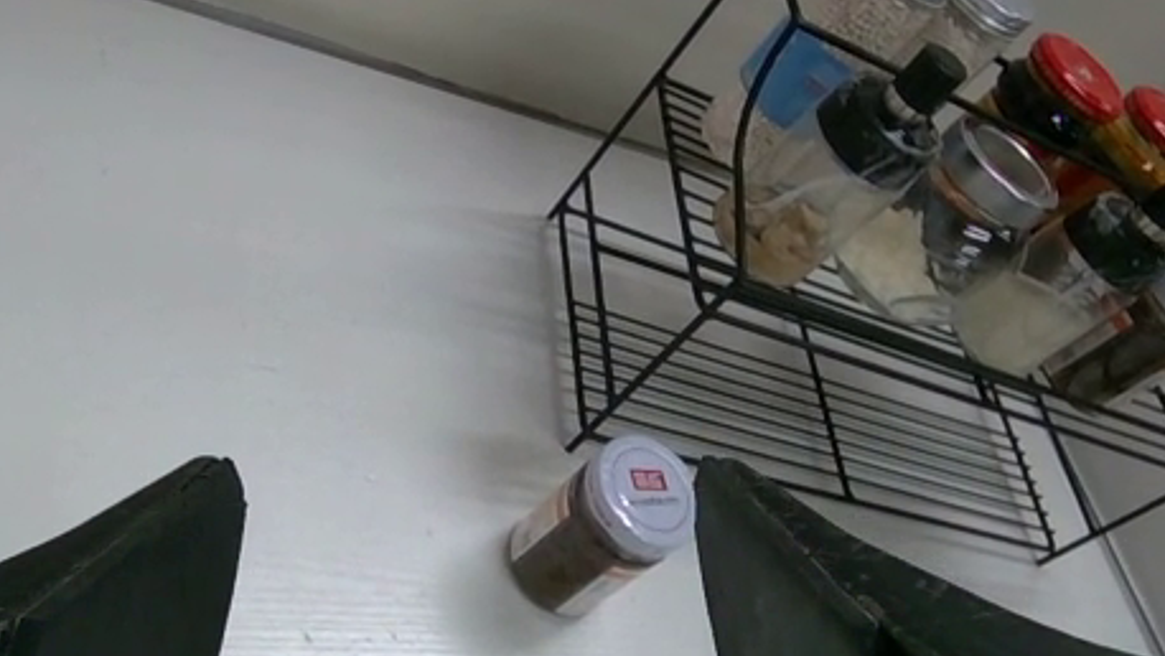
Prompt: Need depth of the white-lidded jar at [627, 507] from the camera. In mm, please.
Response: 463 millimetres

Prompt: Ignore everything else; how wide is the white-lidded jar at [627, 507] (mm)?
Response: 54 millimetres

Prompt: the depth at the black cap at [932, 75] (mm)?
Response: 445 millimetres

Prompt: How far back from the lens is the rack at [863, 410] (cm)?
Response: 75.5 centimetres

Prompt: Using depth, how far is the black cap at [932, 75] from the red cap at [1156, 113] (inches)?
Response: 9.9 inches

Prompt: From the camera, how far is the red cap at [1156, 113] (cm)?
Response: 59.5 centimetres

